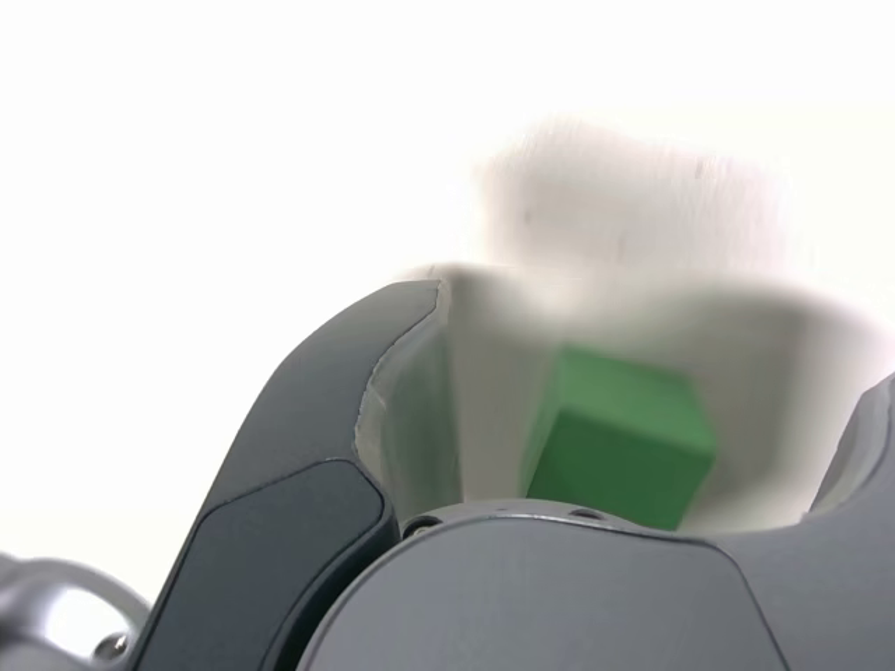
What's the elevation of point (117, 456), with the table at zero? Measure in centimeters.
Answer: 0
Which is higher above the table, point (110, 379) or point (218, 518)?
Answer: point (218, 518)
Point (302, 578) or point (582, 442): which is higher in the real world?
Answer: point (302, 578)
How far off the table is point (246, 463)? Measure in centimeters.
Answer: 10
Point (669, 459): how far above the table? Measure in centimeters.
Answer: 4
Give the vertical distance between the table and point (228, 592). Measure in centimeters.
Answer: 12
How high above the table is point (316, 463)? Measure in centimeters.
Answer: 10
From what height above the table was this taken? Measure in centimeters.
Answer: 16
